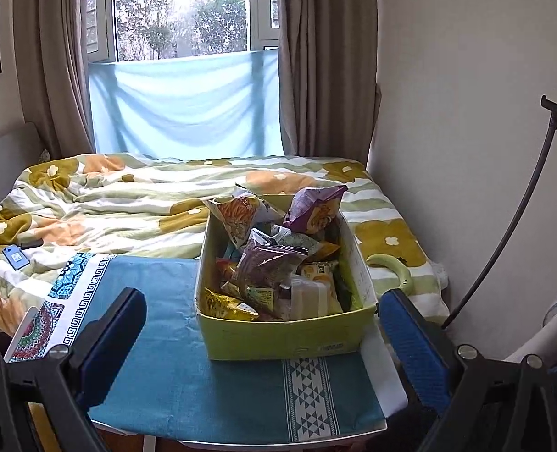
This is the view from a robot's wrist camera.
> depth from camera for the spot at [293, 176]
1190 millimeters
> I need the actual distance from the spot at [293, 176] to the spot at [497, 223], not the on-screen one.
823 millimeters
> I'd like to know how much farther the spot at [64, 141] is than the spot at [497, 223] from where the camera is.
628 millimeters
> What is the true 3D distance from the spot at [361, 156] to the spot at [391, 71]?
542 millimeters
> Which is nearer in depth, the spot at [467, 105] or the spot at [317, 180]?
the spot at [467, 105]
> If you stretched a string from the spot at [467, 105] straight to the spot at [64, 141], how long would it be?
1970 millimeters
> Find the distance between the spot at [391, 71] and the camera.
1158 millimeters
> How much distance separates the camera from the spot at [361, 156]?
1564 millimeters
